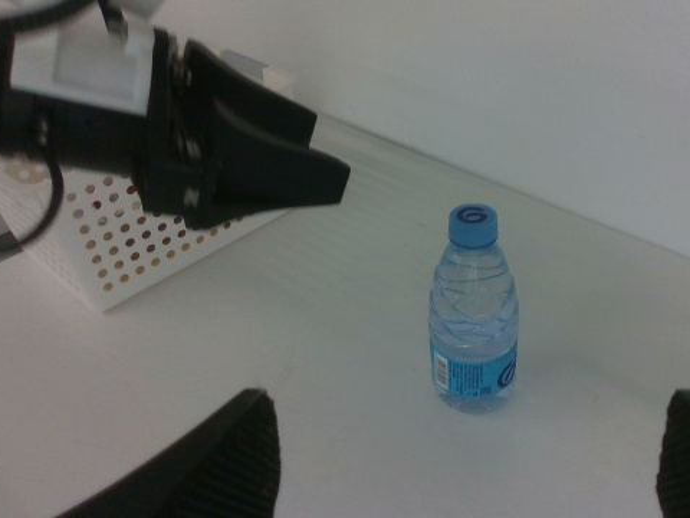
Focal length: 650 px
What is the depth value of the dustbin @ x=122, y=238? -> roughly 56.0 centimetres
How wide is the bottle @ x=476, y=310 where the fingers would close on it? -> roughly 6.2 centimetres
